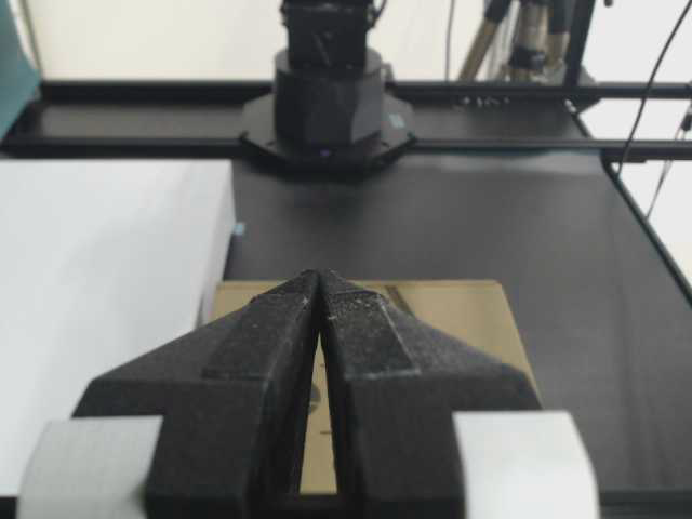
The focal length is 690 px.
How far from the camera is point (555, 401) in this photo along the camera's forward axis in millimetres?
495
